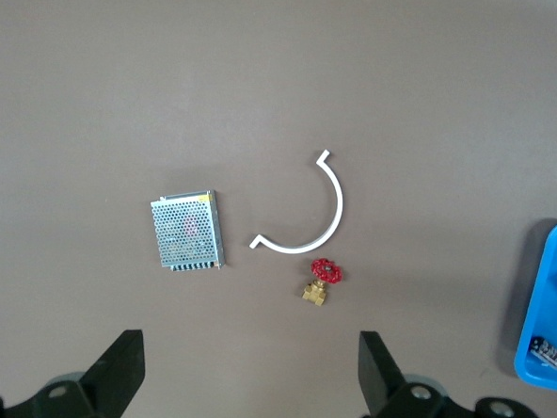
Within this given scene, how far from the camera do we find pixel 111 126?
0.627 m

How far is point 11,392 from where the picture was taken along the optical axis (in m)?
0.708

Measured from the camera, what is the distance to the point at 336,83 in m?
0.577

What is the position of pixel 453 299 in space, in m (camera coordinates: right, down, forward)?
(0.284, 0.148, 0.593)

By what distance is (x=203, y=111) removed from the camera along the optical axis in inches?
23.85

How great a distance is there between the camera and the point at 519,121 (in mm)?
553

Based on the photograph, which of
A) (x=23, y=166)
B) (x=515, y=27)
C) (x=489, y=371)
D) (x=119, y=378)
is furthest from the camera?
(x=23, y=166)

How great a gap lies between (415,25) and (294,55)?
0.187m

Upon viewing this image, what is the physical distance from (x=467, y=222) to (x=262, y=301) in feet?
1.174

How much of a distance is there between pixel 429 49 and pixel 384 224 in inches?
10.89

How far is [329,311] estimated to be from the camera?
618 mm

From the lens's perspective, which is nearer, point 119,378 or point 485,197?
point 119,378

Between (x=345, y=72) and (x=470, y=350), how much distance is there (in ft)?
1.629

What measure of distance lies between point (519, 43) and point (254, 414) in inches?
29.41

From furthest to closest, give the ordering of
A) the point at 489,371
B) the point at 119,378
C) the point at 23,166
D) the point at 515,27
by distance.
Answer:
the point at 23,166
the point at 489,371
the point at 515,27
the point at 119,378

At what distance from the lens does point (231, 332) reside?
64.3cm

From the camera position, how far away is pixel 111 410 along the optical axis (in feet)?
0.400

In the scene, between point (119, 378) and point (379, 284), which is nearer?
point (119, 378)

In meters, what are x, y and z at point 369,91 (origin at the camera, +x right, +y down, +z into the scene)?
(0.142, -0.183, 0.573)

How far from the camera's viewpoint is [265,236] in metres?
0.617

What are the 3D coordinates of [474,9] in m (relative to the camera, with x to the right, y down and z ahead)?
(0.291, -0.296, 0.544)

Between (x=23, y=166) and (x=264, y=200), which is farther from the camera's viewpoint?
(x=23, y=166)

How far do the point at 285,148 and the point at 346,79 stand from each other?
0.470ft
